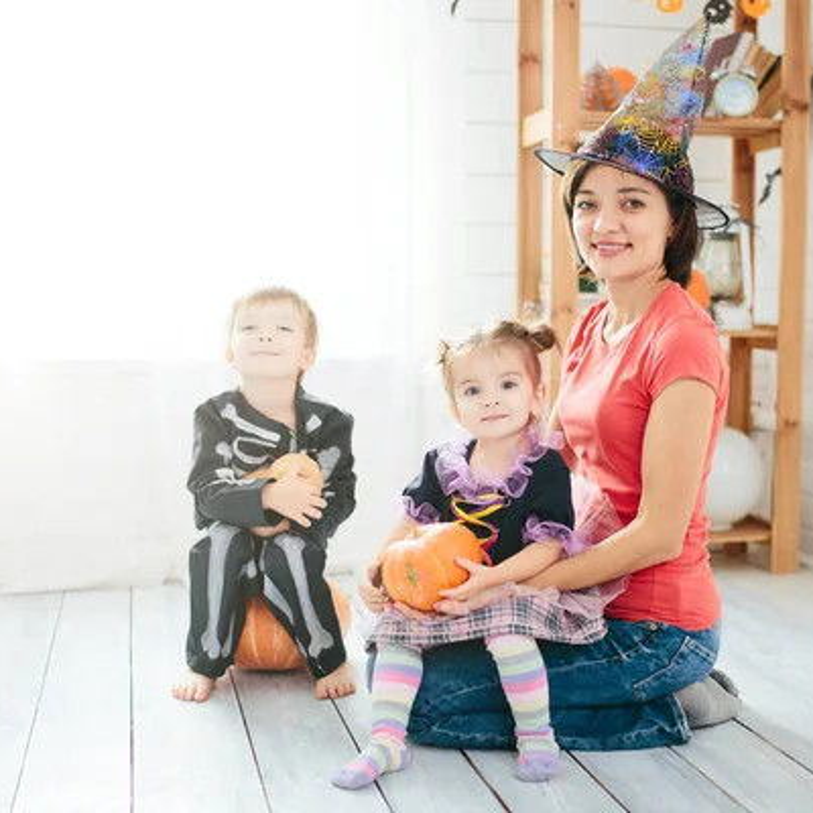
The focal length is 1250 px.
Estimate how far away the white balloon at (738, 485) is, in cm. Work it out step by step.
Edges: (735, 428), (712, 531)
True span ≈ 29.1 cm
Span in the image = √((735 − 712)² + (531 − 428)²) = 106 px
Depth = focal length × true span ÷ span in the image = 1250 × 29.1 ÷ 106 = 343.2 cm
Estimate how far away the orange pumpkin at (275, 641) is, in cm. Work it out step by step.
Edges: (238, 645), (351, 619)
True span ≈ 23.4 cm
Span in the image = √((351 − 238)² + (645 − 619)²) = 116 px
Depth = focal length × true span ÷ span in the image = 1250 × 23.4 ÷ 116 = 252.2 cm
